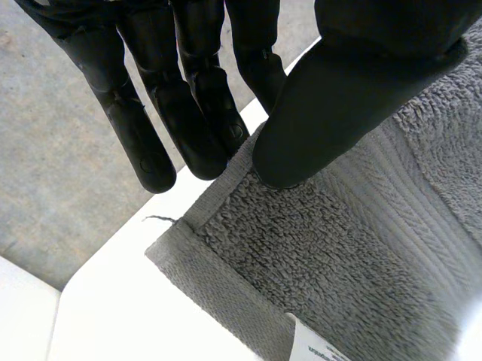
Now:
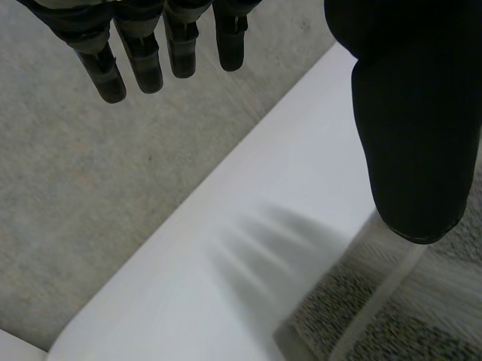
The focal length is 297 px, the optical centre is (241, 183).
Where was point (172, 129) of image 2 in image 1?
[161, 125]
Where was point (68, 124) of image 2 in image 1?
[80, 119]
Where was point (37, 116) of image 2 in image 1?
[57, 113]
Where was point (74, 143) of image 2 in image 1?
[84, 134]
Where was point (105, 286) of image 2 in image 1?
[105, 244]
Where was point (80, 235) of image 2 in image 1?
[86, 204]
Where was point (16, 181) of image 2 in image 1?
[39, 161]
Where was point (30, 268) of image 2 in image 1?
[48, 228]
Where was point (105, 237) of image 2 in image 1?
[105, 207]
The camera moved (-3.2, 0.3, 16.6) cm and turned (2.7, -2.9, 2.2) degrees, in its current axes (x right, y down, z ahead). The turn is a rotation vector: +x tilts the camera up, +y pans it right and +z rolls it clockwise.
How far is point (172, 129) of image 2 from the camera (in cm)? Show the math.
Same point in image 1: (161, 125)
Lens distortion: small
With the camera's turn undone = (161, 125) rotated by (-2.7, 2.9, -2.2) degrees = (176, 143)
Shift in y = 143 - 129 = 14 px
Pixels from centre = 143 - 183 = -40 px
Depth = (focal length * move down - pixels from centre * move ahead) / shift = (297 * 0.3 - (-40) * 16.6) / 14 = (89.1 - (-664)) / 14 = 753.1 / 14 = 53.8 cm
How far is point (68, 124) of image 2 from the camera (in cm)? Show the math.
Same point in image 1: (80, 119)
Lens distortion: small
With the camera's turn undone = (80, 119) rotated by (-2.7, 2.9, -2.2) degrees = (98, 141)
Shift in x = 98 - 68 = 30 px
Pixels from centre = 98 - 241 = -143 px
Depth = (focal length * move right - pixels from centre * move ahead) / shift = (297 * (-3.2) - (-143) * 16.6) / 30 = (-950.4 - (-2373.8)) / 30 = 1423.4 / 30 = 47.4 cm
